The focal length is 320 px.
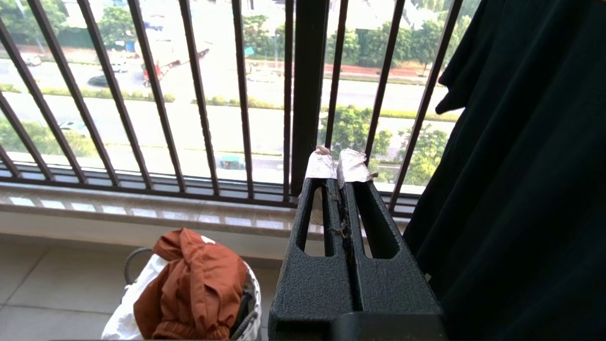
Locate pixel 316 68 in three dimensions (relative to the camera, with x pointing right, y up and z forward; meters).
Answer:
(0.029, 0.245, 0.776)

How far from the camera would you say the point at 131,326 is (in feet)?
2.378

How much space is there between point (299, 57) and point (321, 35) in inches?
2.75

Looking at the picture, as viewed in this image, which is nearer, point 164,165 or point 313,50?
point 313,50

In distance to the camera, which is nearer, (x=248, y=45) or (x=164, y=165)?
(x=248, y=45)

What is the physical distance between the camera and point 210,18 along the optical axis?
75.0 cm

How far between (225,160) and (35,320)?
2.540ft

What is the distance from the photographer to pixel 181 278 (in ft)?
2.347

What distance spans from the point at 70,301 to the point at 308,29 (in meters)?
1.115

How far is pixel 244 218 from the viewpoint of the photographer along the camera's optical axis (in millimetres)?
1003

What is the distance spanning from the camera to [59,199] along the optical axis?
108.4cm

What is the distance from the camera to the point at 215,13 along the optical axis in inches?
29.23

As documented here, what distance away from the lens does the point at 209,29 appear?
767 millimetres

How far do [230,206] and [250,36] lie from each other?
0.527 m

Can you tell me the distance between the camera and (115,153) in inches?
41.54

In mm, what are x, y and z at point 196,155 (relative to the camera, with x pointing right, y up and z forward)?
(-340, 48, 1015)

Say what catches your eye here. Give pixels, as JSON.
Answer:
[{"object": "laundry basket", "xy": [247, 308]}]
